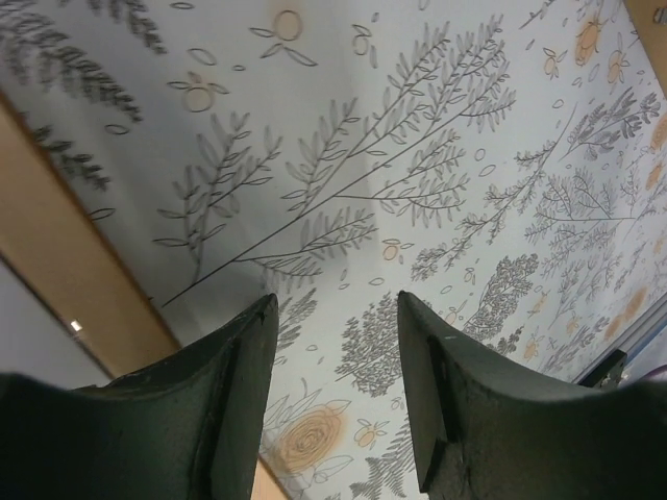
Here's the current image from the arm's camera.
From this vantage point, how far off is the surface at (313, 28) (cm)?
12.1 cm
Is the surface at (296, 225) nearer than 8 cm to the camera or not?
no
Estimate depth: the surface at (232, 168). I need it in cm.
12.4 cm
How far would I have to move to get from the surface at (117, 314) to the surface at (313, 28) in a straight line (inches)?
4.1 in
